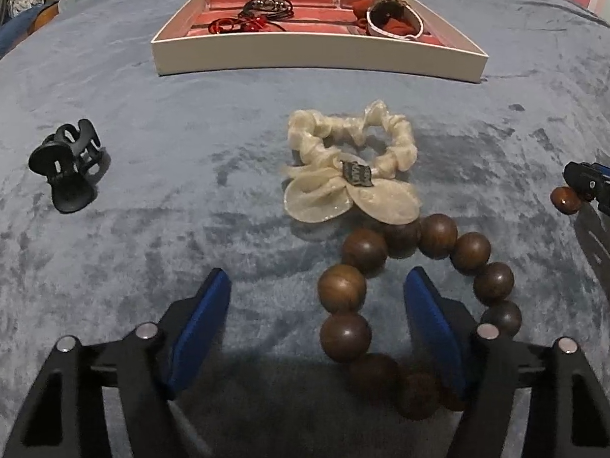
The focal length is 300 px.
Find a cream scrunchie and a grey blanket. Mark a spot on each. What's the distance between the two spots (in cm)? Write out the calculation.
Cream scrunchie: at (319, 194), depth ≈ 12.7 cm
Grey blanket: at (190, 189), depth ≈ 15.2 cm
Offset across the image ≈ 6.8 cm
Depth offset = 15.2 − 12.7 = 2.5 cm
Total distance = √(offset across the image² + depth offset²) = √(6.8² + 2.5²) = 7.2 cm
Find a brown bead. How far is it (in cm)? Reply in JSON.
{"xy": [346, 334], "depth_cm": 9.8}
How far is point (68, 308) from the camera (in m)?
0.10
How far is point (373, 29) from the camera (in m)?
0.30
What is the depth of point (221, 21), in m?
0.32
